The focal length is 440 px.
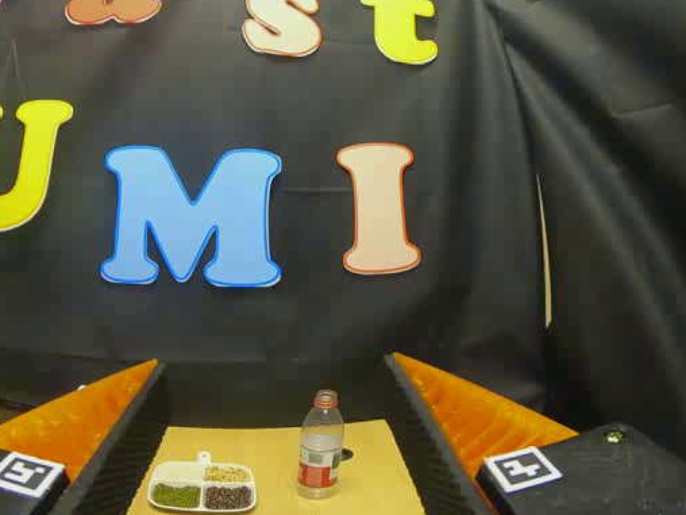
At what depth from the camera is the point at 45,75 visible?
69.1 centimetres

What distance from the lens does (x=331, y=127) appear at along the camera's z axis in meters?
0.88

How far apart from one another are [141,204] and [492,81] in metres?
0.89

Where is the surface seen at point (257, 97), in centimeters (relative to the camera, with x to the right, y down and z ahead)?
(-17.5, -37.7, 83.5)

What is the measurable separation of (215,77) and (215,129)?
0.14 m

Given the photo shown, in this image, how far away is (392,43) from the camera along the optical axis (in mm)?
954

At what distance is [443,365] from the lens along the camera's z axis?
2.970 ft

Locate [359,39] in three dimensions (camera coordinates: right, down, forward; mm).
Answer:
(59, -592, 931)

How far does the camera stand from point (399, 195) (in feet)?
2.94

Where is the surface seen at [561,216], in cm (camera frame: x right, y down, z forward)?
(48.4, -7.8, 86.6)

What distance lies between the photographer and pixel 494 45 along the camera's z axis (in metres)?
0.99

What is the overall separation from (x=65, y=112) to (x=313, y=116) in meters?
0.53

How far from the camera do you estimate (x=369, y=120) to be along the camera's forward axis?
905 mm

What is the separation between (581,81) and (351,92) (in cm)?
53.9

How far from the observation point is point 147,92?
0.76m

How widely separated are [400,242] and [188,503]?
66.8 cm

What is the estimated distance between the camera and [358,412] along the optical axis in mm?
836

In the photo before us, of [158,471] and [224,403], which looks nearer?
[158,471]

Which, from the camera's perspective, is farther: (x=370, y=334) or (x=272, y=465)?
(x=370, y=334)

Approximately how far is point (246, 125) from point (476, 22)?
758 mm
